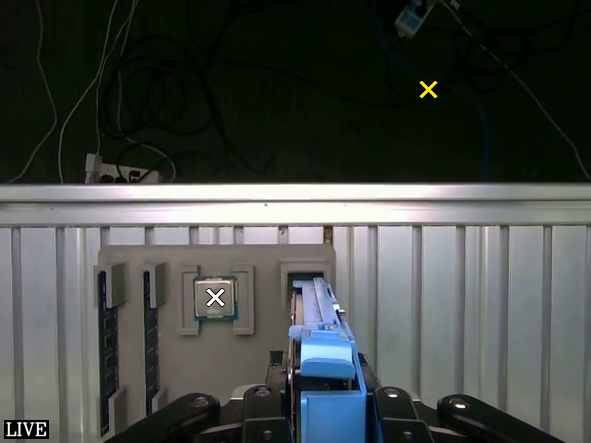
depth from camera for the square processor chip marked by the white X 30.6 centimeters.
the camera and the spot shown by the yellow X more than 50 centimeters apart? Yes.
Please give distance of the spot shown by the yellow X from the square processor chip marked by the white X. 111.8 centimeters.
